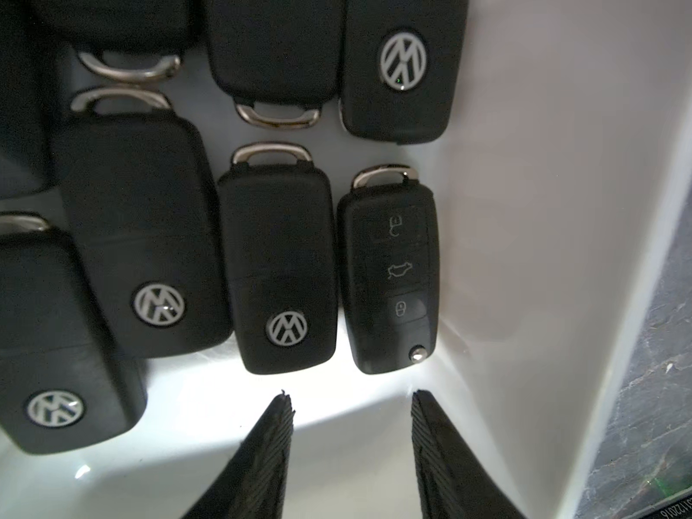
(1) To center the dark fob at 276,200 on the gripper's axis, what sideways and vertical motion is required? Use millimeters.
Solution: Left by 21 mm, up by 63 mm.
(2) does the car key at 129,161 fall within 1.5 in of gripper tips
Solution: No.
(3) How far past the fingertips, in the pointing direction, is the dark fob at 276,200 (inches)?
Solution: 0.5 in.
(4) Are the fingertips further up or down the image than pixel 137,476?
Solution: Up.
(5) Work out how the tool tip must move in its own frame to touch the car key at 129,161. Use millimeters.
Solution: Left by 53 mm, up by 74 mm, forward by 8 mm.
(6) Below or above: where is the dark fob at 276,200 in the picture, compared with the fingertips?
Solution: Above.
